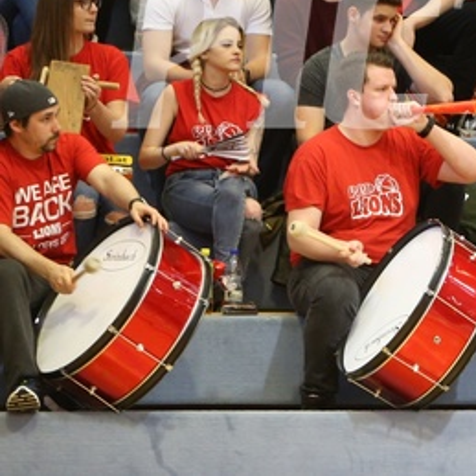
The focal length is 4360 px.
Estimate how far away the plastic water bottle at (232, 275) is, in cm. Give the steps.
Edges: (233, 252), (232, 304)
Physical size ≈ 17.6 cm
Apparent size = sqrt((233 - 232)^2 + (304 - 252)^2) = 52 px
Depth = focal length * physical size / apparent size = 4360 * 17.6 / 52 = 1475.7 cm
